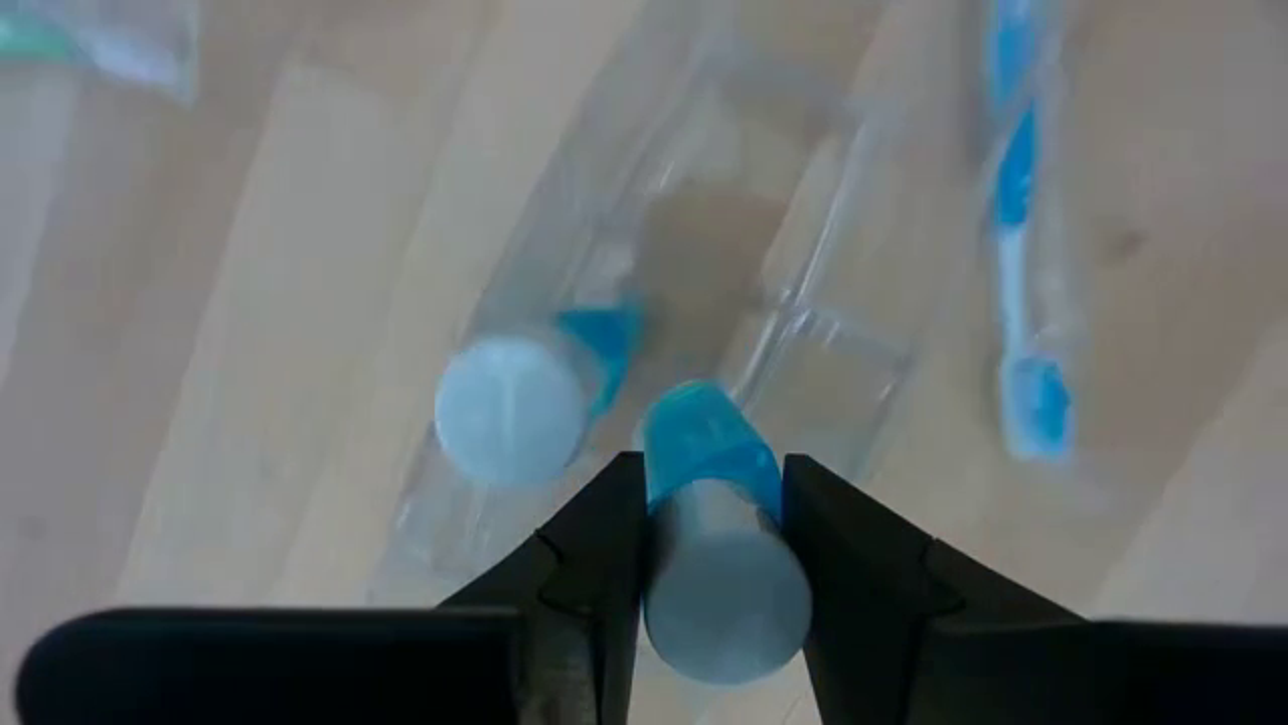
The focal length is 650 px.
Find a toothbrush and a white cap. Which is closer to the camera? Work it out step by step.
Toothbrush: at (1035, 401), depth ≈ 17.8 cm
White cap: at (512, 401), depth ≈ 9.6 cm
Depths: 9.6 < 17.8
Closer to the camera: white cap
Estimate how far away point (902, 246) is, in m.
0.182
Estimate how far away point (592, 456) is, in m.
0.195
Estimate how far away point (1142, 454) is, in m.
0.193
